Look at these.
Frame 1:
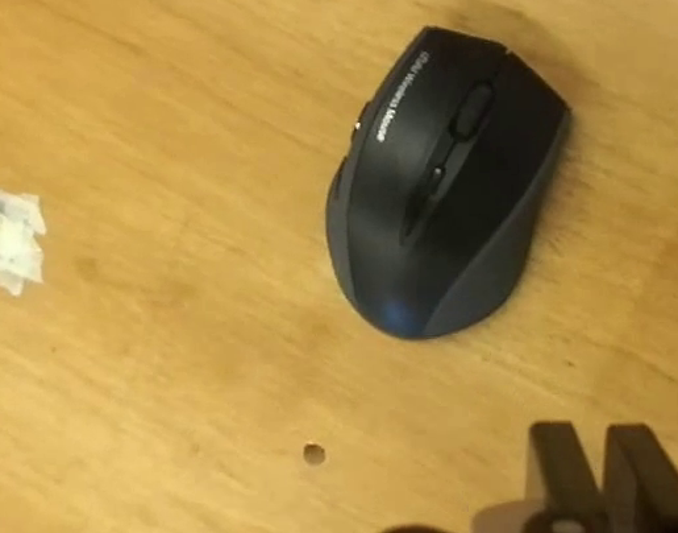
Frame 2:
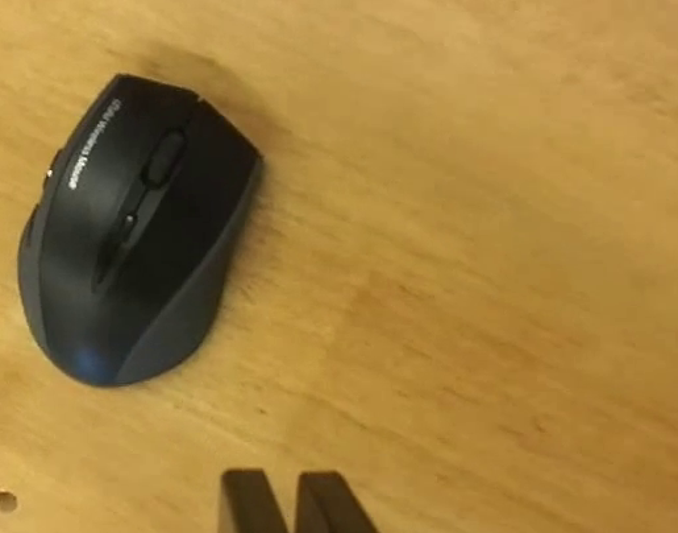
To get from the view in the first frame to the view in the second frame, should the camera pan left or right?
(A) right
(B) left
A
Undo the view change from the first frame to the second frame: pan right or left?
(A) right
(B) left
B
